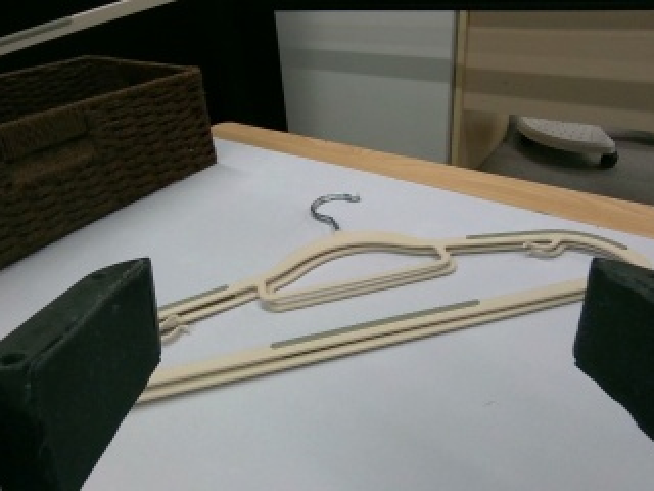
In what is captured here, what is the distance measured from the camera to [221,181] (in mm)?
537

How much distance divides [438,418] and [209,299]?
0.192 metres

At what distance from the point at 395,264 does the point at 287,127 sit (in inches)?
66.08

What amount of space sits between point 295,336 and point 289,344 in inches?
0.44

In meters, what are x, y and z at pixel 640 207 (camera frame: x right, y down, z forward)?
(0.312, -0.038, 0.438)

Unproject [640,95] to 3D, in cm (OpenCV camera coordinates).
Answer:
(84.3, -40.4, 118.5)

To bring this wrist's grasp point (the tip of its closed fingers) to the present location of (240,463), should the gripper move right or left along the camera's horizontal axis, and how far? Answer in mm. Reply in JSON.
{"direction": "left", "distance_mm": 56}

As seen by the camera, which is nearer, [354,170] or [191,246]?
[191,246]

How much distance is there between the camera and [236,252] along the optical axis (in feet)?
1.338

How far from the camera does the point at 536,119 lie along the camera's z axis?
1866mm

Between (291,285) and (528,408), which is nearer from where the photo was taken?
(528,408)

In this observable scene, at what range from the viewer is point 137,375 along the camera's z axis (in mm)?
82

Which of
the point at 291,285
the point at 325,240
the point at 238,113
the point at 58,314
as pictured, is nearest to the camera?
the point at 58,314

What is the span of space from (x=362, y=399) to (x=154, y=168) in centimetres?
37.6

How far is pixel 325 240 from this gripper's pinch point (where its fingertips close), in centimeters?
28.7

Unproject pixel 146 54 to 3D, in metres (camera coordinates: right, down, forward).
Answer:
(-0.568, -0.601, 1.387)

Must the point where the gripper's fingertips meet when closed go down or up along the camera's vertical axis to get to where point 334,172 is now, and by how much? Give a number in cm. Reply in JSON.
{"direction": "up", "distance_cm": 9.2}

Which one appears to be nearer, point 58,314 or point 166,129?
point 58,314

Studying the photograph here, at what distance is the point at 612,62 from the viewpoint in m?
1.186

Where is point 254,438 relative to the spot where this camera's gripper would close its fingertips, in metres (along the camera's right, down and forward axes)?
(-0.050, 0.103, 0.139)

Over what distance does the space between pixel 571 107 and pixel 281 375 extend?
53.43 inches

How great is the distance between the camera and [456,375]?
27.4 centimetres

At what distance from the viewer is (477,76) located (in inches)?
56.12

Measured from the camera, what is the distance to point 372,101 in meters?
1.647

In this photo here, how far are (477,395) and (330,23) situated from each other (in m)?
1.591

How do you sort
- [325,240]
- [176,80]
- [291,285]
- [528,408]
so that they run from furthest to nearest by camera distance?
1. [176,80]
2. [325,240]
3. [291,285]
4. [528,408]

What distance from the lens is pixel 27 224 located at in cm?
42.2
